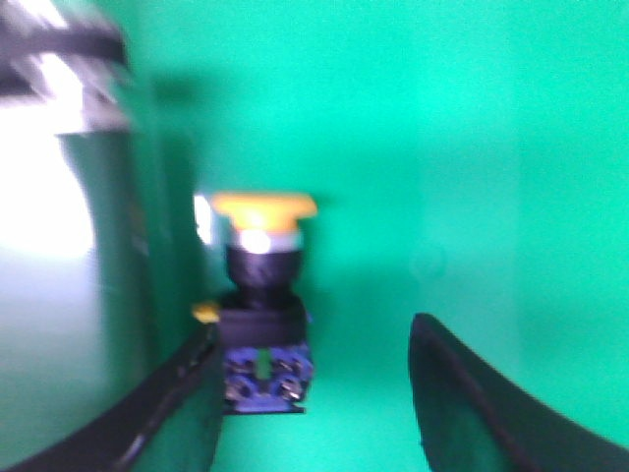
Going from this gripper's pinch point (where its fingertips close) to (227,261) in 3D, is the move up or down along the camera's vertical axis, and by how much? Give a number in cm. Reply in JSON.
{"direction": "up", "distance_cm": 2.1}

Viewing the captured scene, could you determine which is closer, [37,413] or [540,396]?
[37,413]

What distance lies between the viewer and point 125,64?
13.3 centimetres

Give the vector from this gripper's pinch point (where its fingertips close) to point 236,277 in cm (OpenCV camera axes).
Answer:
(-2.5, -1.7, 2.2)

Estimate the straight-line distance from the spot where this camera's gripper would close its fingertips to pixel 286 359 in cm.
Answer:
2.5

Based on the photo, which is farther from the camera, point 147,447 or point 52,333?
point 52,333

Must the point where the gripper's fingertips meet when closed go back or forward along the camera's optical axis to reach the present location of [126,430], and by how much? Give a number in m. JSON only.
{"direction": "back", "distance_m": 0.045}

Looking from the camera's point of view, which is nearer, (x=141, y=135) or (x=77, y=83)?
(x=77, y=83)

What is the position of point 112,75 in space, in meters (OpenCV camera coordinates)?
(-0.052, -0.039, 0.129)

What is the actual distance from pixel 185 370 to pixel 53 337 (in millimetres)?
62

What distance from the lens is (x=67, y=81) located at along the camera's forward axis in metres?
0.125

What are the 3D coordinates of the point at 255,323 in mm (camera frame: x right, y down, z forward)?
(-16, 27, 135)

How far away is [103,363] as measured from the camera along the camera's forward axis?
5.29 inches

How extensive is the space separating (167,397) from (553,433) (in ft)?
0.194

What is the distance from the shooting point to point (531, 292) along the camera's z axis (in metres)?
0.192

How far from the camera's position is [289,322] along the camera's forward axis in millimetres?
137

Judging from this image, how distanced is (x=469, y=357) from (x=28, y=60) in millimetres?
126

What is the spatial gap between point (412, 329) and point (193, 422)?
5.1 cm

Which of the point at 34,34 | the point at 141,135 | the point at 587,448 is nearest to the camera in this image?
the point at 587,448

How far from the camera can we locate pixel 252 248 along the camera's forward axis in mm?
136

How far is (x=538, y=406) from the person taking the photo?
76mm

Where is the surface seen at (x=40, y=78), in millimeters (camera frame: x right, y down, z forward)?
(-69, -37, 124)

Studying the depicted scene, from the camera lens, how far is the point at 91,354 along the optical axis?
0.133 m

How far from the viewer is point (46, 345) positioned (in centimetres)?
13.1

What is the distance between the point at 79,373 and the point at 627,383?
206mm

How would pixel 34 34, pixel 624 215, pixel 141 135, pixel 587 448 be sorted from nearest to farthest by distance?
pixel 587 448 → pixel 34 34 → pixel 141 135 → pixel 624 215

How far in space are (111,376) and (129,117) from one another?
7.2 centimetres
